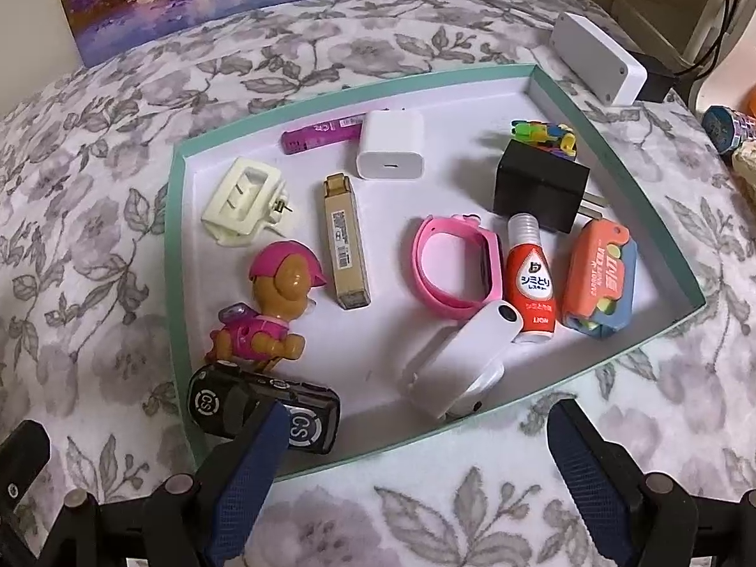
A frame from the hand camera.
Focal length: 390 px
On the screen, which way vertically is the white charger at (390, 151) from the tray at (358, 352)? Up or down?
Up

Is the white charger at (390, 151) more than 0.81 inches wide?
Yes

